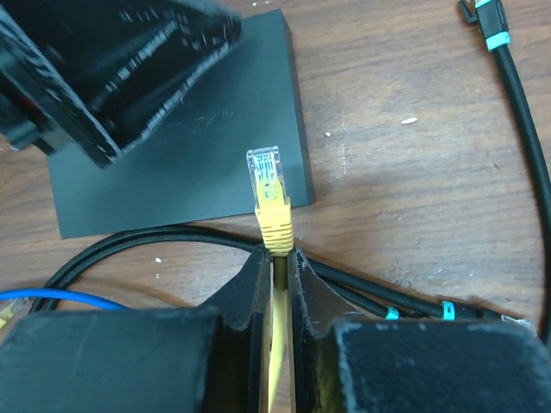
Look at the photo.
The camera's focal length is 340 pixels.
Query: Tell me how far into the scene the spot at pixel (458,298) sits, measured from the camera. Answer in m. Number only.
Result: 0.183
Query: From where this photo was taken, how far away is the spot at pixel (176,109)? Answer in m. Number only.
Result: 0.185
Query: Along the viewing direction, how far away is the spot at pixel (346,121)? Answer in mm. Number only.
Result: 189
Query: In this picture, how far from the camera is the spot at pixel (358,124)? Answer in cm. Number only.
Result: 18.8
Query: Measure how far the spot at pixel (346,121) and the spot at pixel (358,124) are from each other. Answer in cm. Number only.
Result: 0.7
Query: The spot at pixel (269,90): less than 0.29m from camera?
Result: Yes.
